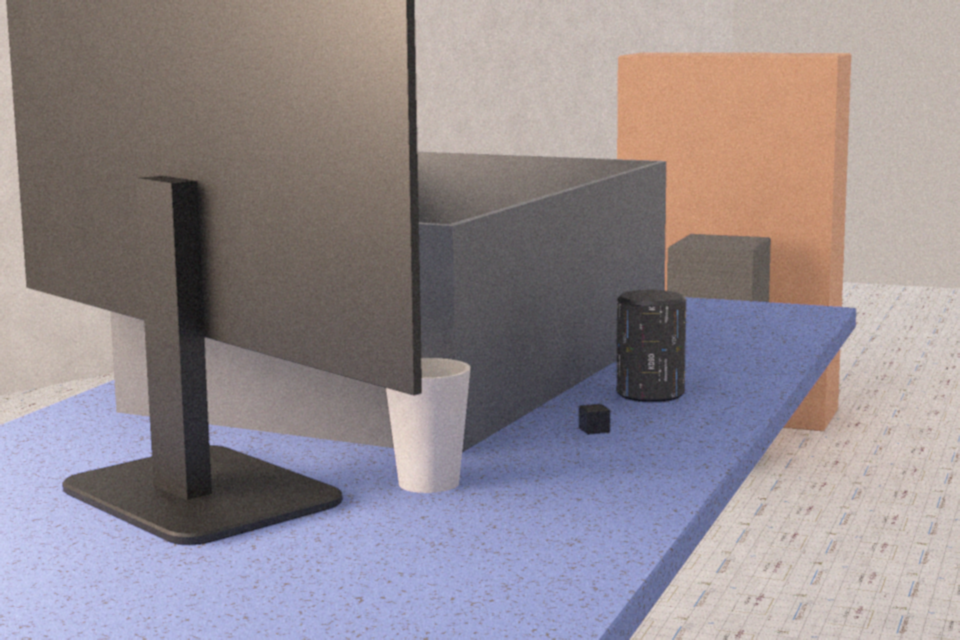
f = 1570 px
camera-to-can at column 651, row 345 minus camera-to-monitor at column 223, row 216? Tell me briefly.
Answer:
0.38 m, approximately.
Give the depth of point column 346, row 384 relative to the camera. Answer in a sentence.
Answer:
Its depth is about 1.53 m.
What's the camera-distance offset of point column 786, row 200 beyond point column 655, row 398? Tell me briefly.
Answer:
Close to 2.26 m.
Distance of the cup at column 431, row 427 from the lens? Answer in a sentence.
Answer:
I'd estimate 1.36 m.
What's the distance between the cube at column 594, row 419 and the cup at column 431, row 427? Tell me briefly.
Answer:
About 0.25 m apart.
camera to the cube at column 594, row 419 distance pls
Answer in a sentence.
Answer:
Its depth is about 1.55 m.
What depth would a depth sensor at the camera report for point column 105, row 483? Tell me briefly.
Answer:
Estimated at 1.38 m.
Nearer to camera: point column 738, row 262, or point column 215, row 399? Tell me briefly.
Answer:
Point column 215, row 399, it seems.
